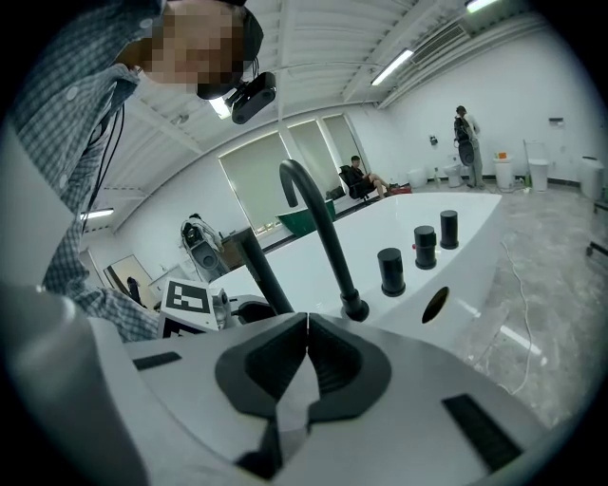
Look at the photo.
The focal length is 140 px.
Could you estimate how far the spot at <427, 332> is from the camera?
29.4 centimeters
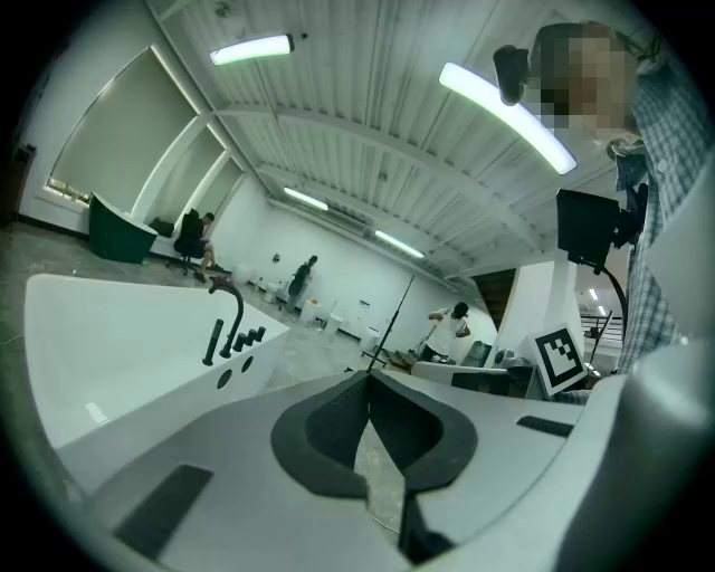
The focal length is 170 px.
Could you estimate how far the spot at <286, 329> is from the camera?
132.9 centimeters
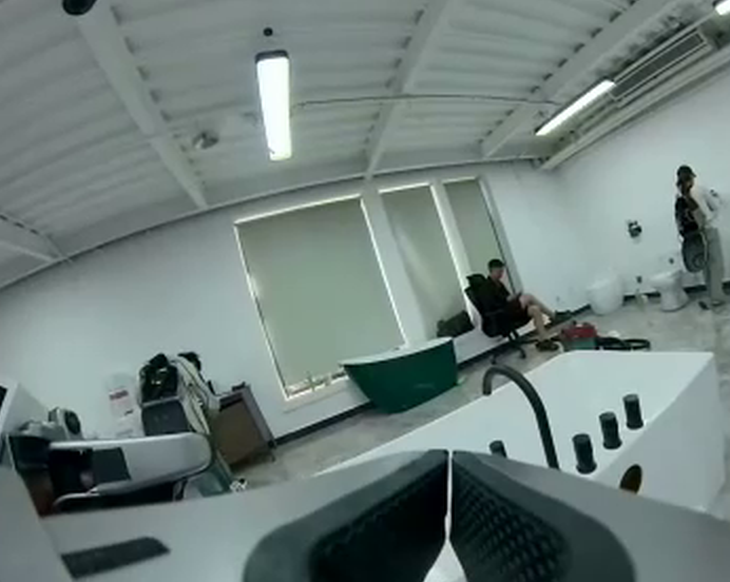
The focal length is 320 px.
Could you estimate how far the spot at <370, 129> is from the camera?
323.1 centimeters
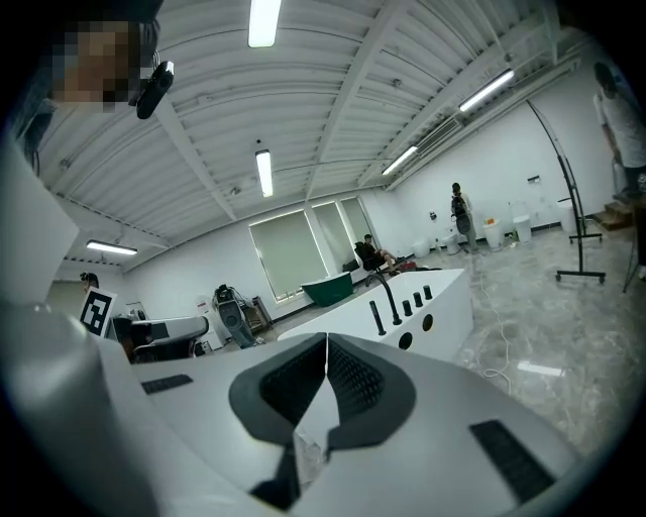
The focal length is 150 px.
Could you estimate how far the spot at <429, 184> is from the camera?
366.6 centimeters
